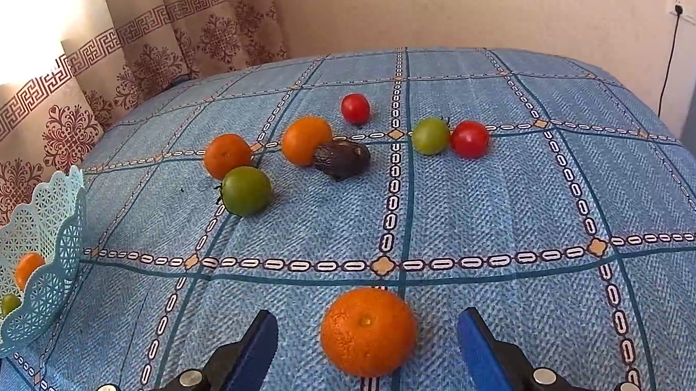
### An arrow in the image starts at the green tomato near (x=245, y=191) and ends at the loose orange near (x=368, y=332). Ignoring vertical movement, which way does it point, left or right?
right

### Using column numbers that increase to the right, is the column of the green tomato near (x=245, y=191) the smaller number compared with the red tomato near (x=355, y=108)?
yes

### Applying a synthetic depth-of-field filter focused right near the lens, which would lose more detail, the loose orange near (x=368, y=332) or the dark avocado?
the dark avocado

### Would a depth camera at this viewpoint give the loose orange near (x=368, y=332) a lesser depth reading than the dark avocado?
yes

